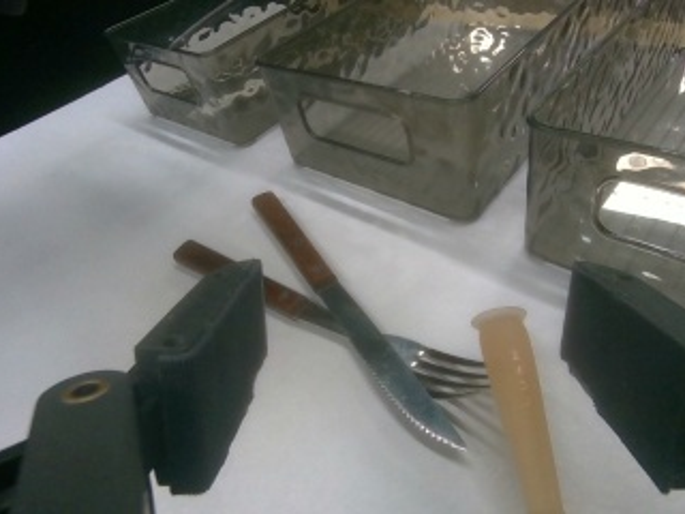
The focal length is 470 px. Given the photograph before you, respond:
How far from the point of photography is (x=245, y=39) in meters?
0.34

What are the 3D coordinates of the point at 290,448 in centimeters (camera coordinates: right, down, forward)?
(-2.1, 7.9, 19.3)

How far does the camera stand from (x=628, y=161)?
0.16m

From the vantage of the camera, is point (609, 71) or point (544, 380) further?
point (609, 71)

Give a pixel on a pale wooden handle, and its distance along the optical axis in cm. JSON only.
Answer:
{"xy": [519, 410], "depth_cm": 15.2}

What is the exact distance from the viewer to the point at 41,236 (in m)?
0.35

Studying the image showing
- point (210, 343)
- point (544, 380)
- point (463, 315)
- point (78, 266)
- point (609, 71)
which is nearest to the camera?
point (210, 343)

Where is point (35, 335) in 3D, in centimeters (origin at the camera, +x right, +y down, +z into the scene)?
(-17.4, 4.5, 27.5)

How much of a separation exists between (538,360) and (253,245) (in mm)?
175

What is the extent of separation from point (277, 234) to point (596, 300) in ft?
0.69

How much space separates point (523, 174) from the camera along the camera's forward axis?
0.28 m

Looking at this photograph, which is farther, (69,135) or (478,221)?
(69,135)

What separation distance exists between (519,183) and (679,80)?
15.9 centimetres

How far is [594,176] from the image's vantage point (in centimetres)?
17.9

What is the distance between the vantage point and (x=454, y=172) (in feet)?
0.79

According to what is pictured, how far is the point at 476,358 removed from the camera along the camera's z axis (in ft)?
0.66

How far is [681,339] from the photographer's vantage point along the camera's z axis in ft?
0.22
